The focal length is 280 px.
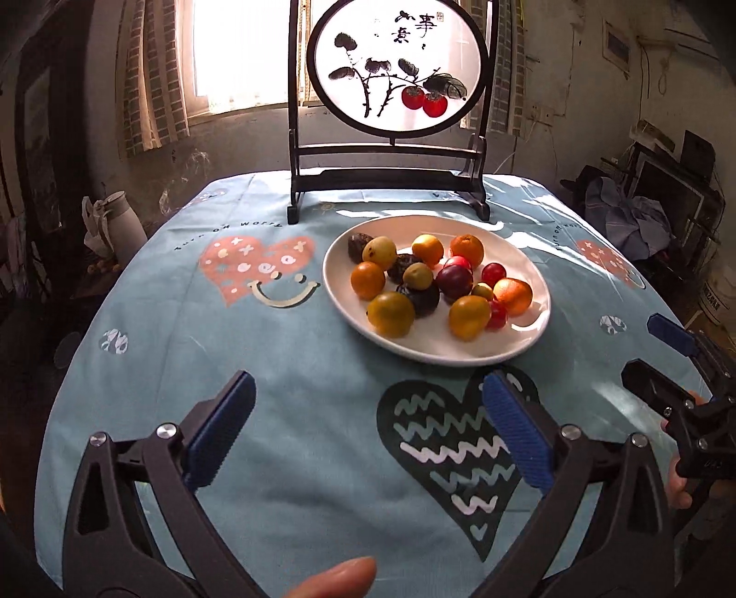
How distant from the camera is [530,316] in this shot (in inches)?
10.55

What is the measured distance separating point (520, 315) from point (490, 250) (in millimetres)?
121

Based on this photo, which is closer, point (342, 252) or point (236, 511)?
point (236, 511)

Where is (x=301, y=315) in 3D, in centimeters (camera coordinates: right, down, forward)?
(-6.8, 2.4, 28.1)

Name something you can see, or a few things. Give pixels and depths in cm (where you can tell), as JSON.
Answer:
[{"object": "round persimmon painting", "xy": [397, 67], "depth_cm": 35.4}, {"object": "white plate", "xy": [460, 360], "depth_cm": 20.2}, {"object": "white jug", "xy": [115, 225]}, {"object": "yellow-orange fruit", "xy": [380, 252], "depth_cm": 29.6}]

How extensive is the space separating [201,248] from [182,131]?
82.3 cm

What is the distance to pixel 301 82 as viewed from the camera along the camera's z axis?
2.599ft

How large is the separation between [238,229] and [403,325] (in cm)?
30.0

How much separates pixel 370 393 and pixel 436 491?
0.096 metres

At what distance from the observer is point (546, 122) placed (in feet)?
3.053

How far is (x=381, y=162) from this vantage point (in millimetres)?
1031

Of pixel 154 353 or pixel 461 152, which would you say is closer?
pixel 154 353

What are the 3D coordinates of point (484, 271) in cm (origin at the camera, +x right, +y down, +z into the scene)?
(13.5, -2.4, 30.9)

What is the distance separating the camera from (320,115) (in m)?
0.907

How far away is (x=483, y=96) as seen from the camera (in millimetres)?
390

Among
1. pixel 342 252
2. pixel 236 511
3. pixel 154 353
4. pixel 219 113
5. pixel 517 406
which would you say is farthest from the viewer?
pixel 219 113

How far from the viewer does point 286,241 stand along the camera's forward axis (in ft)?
1.233

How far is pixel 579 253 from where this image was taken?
1.260 feet
